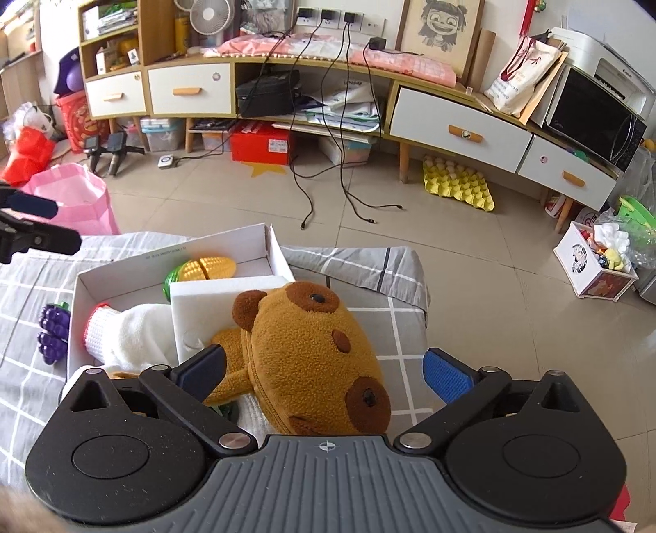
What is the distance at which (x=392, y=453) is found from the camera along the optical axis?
5.3 cm

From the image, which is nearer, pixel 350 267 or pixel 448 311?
pixel 350 267

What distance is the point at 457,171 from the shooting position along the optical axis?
1114 millimetres

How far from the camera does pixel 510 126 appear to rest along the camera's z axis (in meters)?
0.743

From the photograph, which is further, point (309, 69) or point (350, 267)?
point (309, 69)

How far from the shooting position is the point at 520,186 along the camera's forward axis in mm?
1163

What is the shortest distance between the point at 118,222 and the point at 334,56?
841mm

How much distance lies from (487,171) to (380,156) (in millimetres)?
490

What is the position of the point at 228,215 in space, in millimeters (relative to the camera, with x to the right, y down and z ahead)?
(-288, -184, 851)

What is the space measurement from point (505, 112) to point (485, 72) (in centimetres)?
22.8

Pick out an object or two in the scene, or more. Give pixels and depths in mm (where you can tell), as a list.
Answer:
- toy corn cob (201, 271): 278 mm
- brown plush bear (312, 357): 156 mm
- red cuff (123, 332): 198 mm
- grey checked cloth (381, 295): 329 mm
- white cardboard box (172, 252): 286 mm
- pink bag (78, 201)

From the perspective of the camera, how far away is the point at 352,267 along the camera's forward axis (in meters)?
0.350

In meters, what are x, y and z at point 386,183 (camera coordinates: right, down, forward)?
(0.211, -0.338, 1.036)

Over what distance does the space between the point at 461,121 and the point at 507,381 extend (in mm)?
934

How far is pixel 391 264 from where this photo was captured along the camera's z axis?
358 mm

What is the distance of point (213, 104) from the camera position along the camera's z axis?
885mm

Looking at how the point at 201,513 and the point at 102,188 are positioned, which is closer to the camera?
the point at 201,513

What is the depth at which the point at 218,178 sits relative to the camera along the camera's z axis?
96.9 cm
